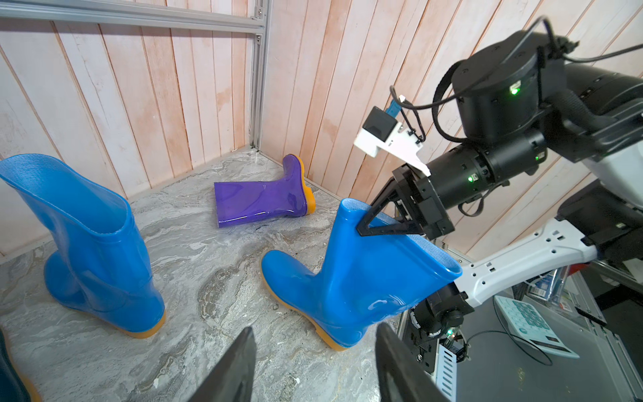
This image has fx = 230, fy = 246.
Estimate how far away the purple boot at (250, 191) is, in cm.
63.9
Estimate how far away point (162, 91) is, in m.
0.554
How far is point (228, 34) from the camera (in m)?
0.635
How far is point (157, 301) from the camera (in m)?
0.366
